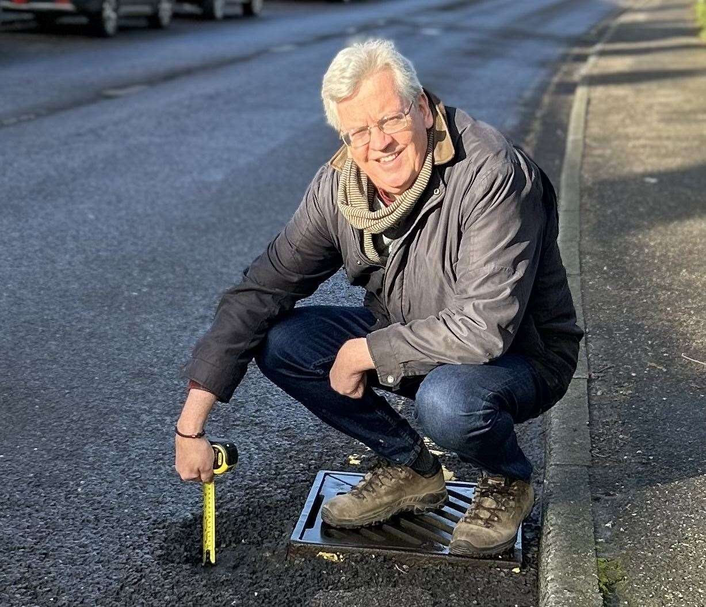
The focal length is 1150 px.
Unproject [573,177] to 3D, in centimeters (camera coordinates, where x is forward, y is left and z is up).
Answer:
(871, -167, 95)

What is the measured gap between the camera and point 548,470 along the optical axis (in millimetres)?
3768

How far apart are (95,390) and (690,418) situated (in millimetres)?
2263

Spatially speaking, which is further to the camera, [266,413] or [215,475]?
[266,413]

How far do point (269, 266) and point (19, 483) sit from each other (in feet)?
3.69

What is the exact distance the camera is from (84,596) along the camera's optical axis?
3.07m

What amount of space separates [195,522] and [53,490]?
512 millimetres

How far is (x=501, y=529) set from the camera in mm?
3275

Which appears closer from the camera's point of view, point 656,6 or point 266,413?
point 266,413

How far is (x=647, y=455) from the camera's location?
151 inches

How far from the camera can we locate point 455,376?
10.2 ft

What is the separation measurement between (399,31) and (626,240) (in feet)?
56.4

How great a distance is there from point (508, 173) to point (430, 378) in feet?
1.95

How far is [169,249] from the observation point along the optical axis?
672 cm

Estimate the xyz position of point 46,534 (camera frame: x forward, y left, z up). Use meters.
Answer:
(3.39, 0.90, -0.68)

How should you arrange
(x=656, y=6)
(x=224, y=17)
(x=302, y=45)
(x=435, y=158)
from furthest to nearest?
(x=656, y=6) → (x=224, y=17) → (x=302, y=45) → (x=435, y=158)

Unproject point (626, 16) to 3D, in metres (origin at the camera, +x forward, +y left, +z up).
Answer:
(32.16, -7.64, 7.99)

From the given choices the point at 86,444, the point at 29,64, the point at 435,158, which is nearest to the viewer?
the point at 435,158

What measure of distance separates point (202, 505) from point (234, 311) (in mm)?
681

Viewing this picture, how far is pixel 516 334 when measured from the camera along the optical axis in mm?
3293

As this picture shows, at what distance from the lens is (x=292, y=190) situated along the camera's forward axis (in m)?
8.45

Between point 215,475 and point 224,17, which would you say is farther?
point 224,17

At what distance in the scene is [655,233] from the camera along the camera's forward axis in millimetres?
7055
